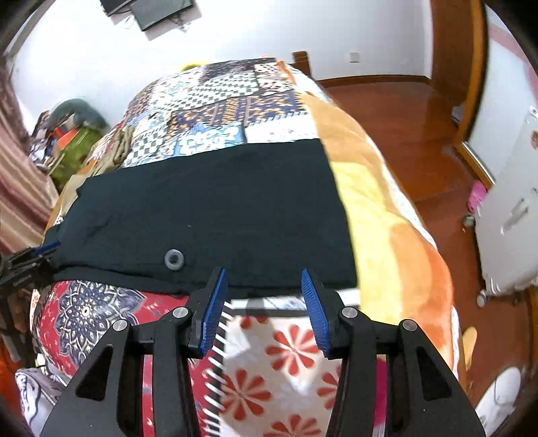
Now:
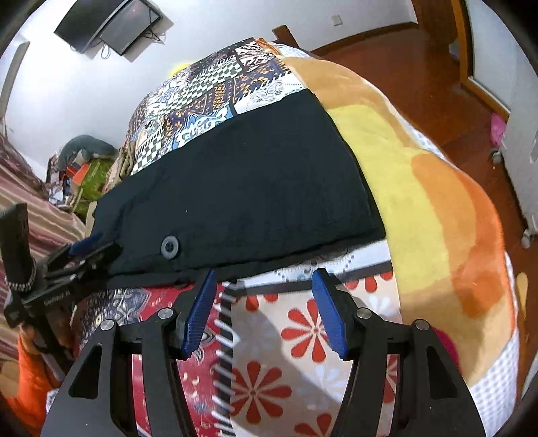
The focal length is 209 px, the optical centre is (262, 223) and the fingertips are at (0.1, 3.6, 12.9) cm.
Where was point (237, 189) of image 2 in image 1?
[242, 219]
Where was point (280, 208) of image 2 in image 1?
[279, 247]
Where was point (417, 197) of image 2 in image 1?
[388, 260]
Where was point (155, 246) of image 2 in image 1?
[157, 254]
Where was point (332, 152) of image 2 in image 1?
[328, 206]
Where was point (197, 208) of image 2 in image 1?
[203, 226]
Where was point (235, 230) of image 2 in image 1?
[237, 257]
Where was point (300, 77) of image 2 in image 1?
[314, 122]
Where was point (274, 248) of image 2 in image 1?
[268, 280]
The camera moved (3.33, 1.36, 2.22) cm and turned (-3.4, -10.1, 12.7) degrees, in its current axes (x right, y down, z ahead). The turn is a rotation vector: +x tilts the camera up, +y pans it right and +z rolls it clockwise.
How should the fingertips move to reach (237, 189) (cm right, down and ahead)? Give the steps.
In image 1: (242, 219)
Lens distortion: small
Without the rotation = (242, 219) rotated by (3.4, 10.1, -12.7) degrees = (277, 207)
Parallax in x = 277 − 237 = 40 px
Pixels from centre = 277 − 262 = 15 px
Depth = (focal length × move right − pixels from centre × move ahead) ÷ parallax = (209 × 3.33 − 15 × 2.22) ÷ 40 = (695.97 − 33.3) ÷ 40 = 662.67 ÷ 40 = 16.6 cm
Right of the camera = (x − centre x) × depth ÷ focal length = (237 − 262) × 16.6 ÷ 209 = -2.0 cm
Down from the camera = (y − centre y) × depth ÷ focal length = (189 − 223) × 16.6 ÷ 209 = -2.7 cm
Offset = (right, down, depth) − fingertips = (-2.0, -2.7, 16.6) − (0.1, 3.6, 12.9) = (-2.1, -6.3, 3.7) cm
Between the fingers? no
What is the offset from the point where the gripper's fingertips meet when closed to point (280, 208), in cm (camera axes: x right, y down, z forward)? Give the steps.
In image 1: (279, 247)
Lens distortion: small
Without the rotation = (279, 247) rotated by (3.4, 10.1, -12.7) degrees = (320, 227)
Parallax in x = 320 − 280 = 40 px
Pixels from centre = 320 − 262 = 58 px
Depth = (focal length × move right − pixels from centre × move ahead) ÷ parallax = (209 × 3.33 − 58 × 2.22) ÷ 40 = (695.97 − 128.76) ÷ 40 = 567.21 ÷ 40 = 14.2 cm
Right of the camera = (x − centre x) × depth ÷ focal length = (280 − 262) × 14.2 ÷ 209 = 1.2 cm
Down from the camera = (y − centre y) × depth ÷ focal length = (208 − 223) × 14.2 ÷ 209 = -1.0 cm
Offset = (right, down, depth) − fingertips = (1.2, -1.0, 14.2) − (0.1, 3.6, 12.9) = (1.1, -4.6, 1.3) cm
Between the fingers? no
